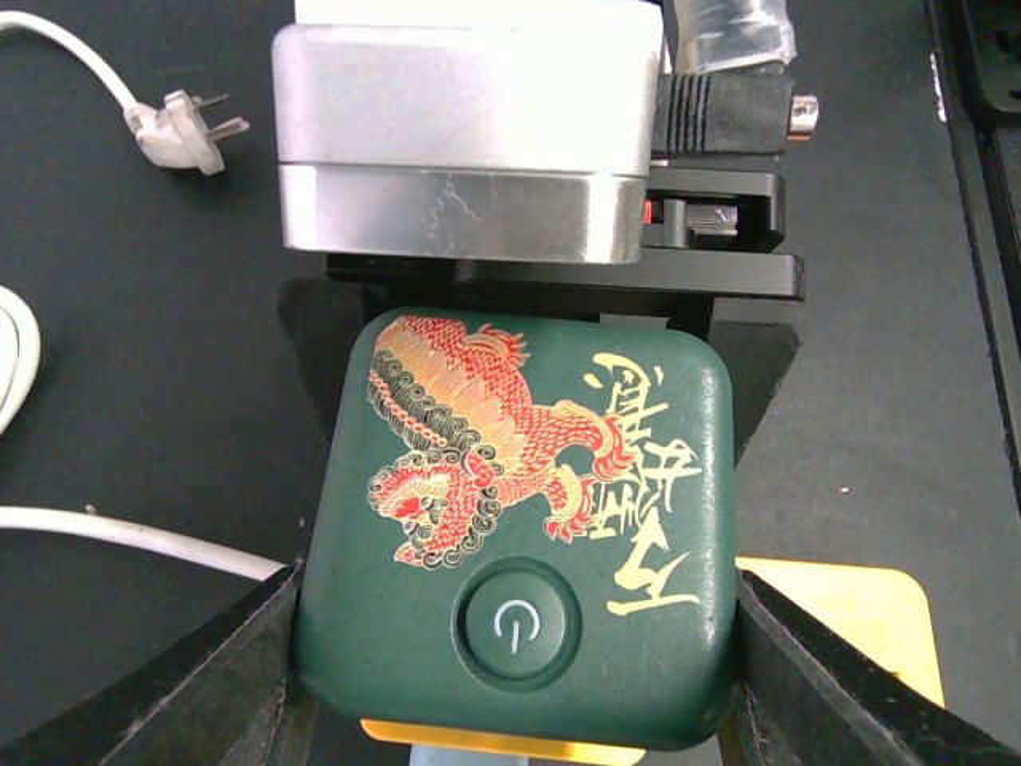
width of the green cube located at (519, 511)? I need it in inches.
2.2 inches
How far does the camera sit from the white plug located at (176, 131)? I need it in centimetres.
26.0 centimetres
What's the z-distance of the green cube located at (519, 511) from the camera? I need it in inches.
3.3 inches
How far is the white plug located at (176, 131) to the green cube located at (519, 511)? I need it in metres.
0.259 metres
